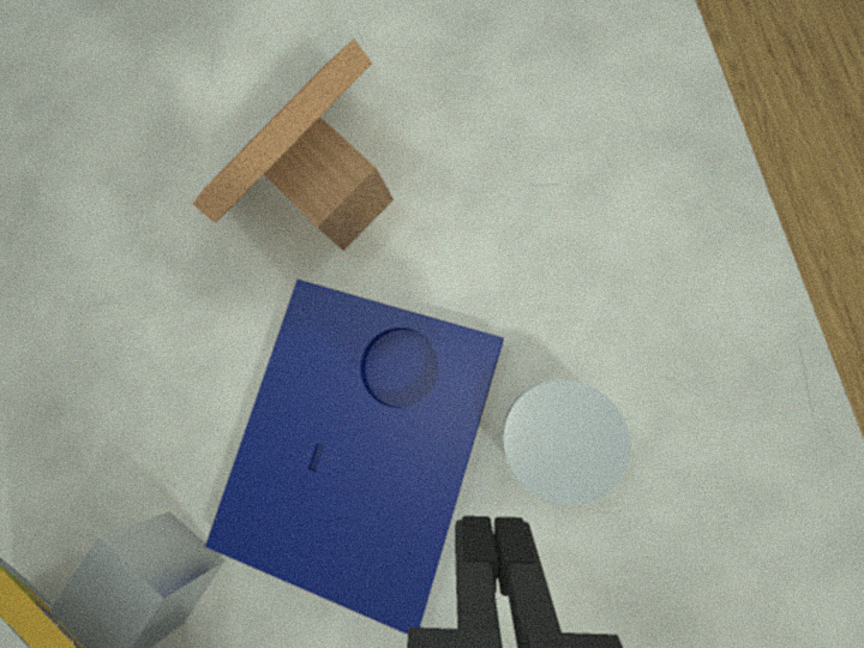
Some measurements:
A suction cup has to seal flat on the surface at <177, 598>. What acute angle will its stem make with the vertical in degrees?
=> 90°.
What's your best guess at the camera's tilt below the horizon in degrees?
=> 78°.
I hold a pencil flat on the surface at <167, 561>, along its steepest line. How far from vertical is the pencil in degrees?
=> 0°.
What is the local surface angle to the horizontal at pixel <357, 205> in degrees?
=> 90°.
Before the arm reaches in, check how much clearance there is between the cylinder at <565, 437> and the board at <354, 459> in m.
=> 0.011 metres.
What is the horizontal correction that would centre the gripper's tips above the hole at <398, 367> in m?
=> 0.072 metres.
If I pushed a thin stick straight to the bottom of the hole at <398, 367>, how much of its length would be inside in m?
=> 0.010 metres.
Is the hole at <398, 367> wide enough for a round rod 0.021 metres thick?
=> Yes.
